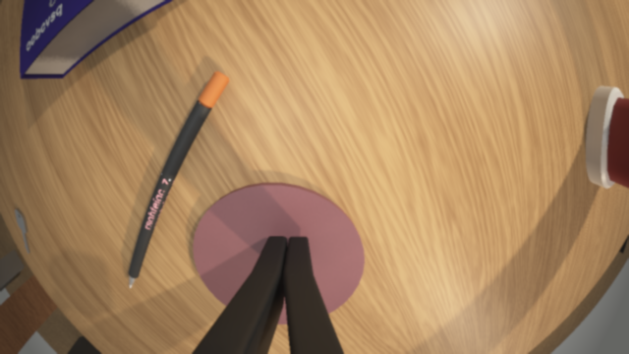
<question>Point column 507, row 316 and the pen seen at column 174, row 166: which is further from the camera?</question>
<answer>point column 507, row 316</answer>
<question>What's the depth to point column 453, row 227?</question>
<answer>~4.5 inches</answer>
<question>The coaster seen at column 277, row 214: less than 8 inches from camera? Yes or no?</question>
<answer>yes</answer>
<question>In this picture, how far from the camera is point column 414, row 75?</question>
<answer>~3.6 inches</answer>
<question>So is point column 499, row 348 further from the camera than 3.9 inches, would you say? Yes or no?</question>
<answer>yes</answer>
